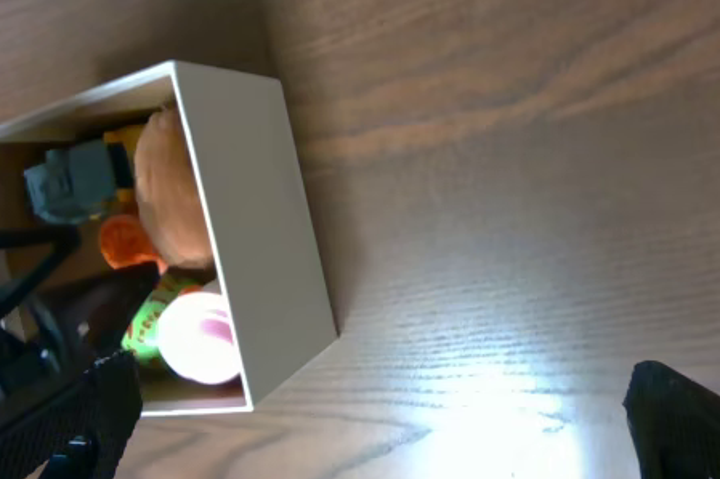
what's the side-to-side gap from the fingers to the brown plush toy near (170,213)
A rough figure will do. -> Left 5 inches.
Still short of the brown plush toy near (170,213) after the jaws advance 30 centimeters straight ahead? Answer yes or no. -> No.
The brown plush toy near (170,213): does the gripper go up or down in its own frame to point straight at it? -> Down.
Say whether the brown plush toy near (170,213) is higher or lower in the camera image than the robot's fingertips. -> Higher.
